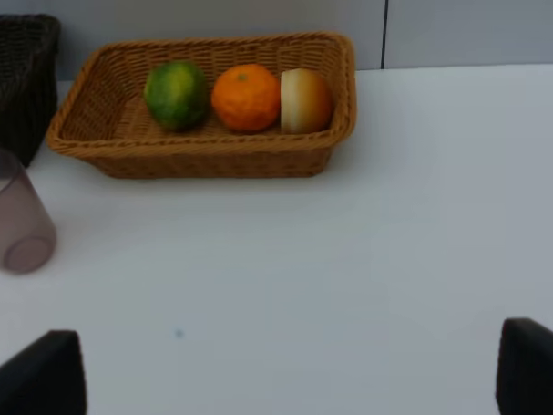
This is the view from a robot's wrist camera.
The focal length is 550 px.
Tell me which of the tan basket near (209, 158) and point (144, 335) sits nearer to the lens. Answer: point (144, 335)
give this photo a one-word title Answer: produce
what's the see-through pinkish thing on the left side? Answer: a plastic cup
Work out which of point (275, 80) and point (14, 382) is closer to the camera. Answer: point (14, 382)
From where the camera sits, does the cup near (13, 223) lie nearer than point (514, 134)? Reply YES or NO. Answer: YES
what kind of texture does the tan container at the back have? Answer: a woven wicker texture
